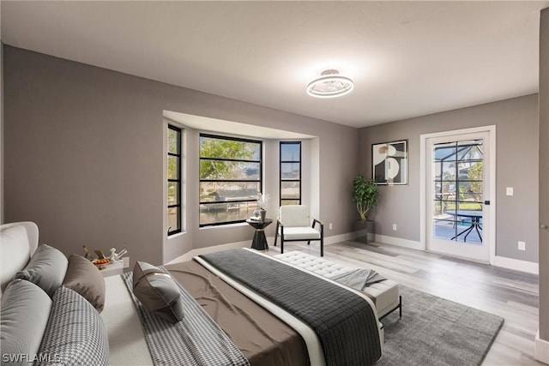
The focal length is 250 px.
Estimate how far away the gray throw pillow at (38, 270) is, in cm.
137.8
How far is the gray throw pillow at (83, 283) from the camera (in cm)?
142.5
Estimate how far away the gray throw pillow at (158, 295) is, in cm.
136.4
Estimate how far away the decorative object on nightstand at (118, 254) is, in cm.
277.7
